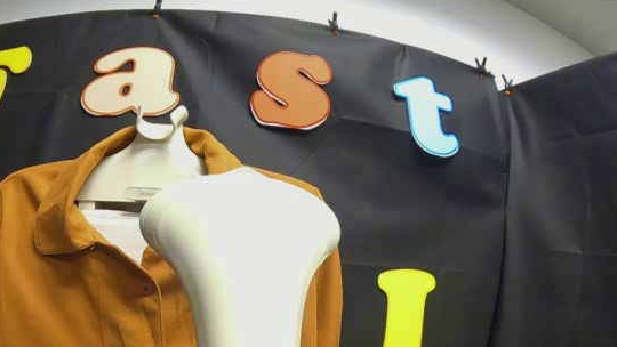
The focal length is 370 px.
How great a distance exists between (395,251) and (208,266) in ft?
2.854

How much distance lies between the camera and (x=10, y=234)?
0.989 feet

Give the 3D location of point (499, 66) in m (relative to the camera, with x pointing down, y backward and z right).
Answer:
(-0.575, -1.402, 0.818)

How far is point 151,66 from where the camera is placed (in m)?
0.887

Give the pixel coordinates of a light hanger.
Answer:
(144, 162)

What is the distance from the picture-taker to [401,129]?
1.045 meters

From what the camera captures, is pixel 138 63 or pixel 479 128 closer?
pixel 138 63

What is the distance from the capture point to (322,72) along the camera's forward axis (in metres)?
1.030

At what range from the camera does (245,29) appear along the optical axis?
1.020 meters

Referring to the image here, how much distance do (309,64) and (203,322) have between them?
3.305 ft

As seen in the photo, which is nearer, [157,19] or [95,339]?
[95,339]

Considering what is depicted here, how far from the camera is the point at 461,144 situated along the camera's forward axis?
110.6cm

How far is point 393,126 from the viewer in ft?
3.411

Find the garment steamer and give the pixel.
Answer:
(245, 339)

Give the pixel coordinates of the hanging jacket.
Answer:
(72, 339)

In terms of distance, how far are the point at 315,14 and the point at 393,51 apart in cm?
28.6

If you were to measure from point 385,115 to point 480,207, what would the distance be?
41.9cm

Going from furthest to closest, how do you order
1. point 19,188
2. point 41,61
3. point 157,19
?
point 157,19
point 41,61
point 19,188

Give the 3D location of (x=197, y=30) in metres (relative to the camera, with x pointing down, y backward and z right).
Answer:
(-0.487, -0.968, -0.287)

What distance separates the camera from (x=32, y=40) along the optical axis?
2.667 feet
